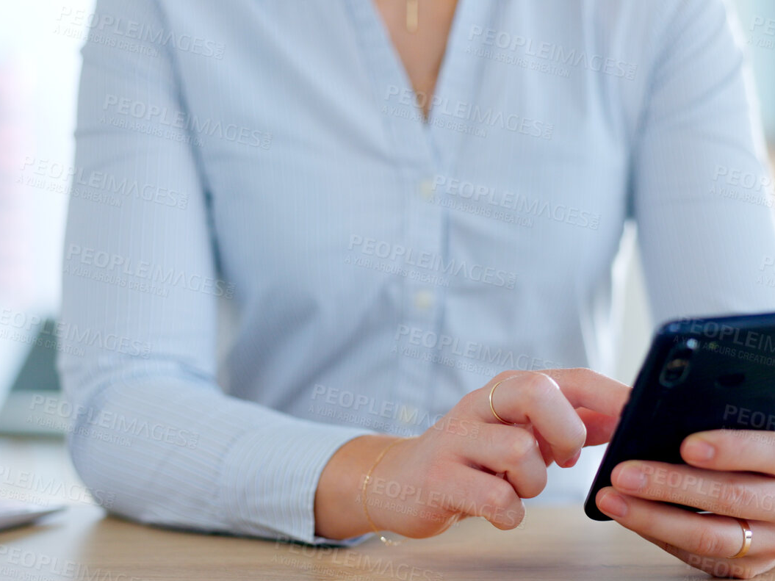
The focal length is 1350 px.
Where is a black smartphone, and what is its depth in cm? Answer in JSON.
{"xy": [711, 384], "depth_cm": 58.6}
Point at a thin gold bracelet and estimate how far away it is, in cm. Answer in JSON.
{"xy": [365, 493], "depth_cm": 69.8}
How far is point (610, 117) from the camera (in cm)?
96.6
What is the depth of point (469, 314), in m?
0.968
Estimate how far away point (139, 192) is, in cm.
88.2
